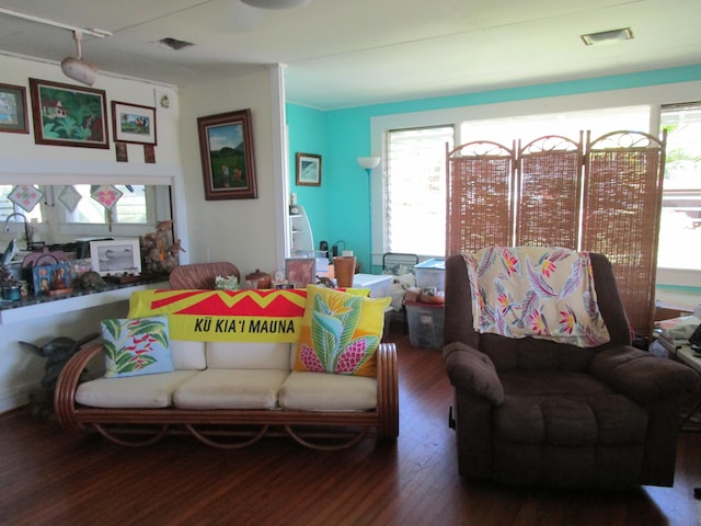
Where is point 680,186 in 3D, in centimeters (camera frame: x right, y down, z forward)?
(282, -65, 409)

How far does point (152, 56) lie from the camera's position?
3219 mm

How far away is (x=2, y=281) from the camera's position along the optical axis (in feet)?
10.2

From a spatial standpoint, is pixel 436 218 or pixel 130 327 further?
pixel 436 218

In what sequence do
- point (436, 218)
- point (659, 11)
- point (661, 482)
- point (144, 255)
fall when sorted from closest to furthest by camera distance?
1. point (661, 482)
2. point (659, 11)
3. point (144, 255)
4. point (436, 218)

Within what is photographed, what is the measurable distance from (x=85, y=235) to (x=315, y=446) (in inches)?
98.2

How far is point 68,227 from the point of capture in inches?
142

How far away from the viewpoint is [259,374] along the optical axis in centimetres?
276

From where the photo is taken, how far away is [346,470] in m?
2.42

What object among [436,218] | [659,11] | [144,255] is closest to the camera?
[659,11]

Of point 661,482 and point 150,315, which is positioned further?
point 150,315

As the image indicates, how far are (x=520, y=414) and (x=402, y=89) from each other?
3461 mm

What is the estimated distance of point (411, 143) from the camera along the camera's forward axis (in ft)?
17.4

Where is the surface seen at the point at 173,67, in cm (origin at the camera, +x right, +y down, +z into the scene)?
(-128, -142, 348)

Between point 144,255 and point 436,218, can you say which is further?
point 436,218

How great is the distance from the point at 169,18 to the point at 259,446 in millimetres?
2365

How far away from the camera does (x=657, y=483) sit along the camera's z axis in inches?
83.1

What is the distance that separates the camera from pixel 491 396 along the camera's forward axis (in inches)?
84.0

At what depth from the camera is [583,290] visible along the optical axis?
8.82 feet

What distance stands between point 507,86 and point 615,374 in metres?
3.18

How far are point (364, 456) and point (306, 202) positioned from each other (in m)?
3.44

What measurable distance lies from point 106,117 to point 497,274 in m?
3.04

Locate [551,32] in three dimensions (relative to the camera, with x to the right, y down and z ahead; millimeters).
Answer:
(1249, -1432, 2980)
